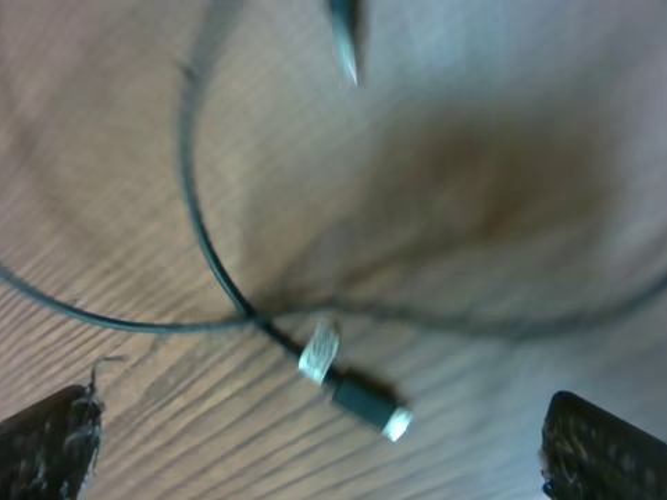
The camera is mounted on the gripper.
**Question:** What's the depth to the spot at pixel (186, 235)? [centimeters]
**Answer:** around 16.4 centimeters

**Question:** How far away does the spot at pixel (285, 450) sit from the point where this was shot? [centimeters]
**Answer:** around 18.0 centimeters

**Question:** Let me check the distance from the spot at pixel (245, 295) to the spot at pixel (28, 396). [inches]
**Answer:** around 5.4 inches

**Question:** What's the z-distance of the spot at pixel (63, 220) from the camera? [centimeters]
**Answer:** around 17.8 centimeters

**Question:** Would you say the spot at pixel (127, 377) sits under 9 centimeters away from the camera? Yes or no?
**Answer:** no

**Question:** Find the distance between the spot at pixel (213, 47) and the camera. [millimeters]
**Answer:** around 141 millimeters

